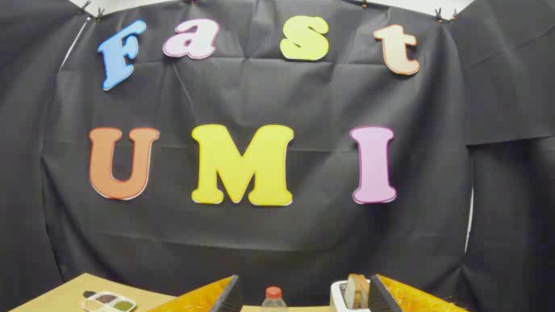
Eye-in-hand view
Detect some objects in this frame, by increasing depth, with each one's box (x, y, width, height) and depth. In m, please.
- bread slice: [344, 273, 25, 37]; 0.490 m
- orange foam letter: [89, 127, 71, 73]; 0.765 m
- blue foam letter: [98, 19, 48, 71]; 0.798 m
- yellow foam letter: [191, 124, 103, 82]; 0.847 m
- yellow foam letter: [280, 15, 49, 45]; 0.917 m
- orange foam letter: [373, 24, 46, 51]; 0.942 m

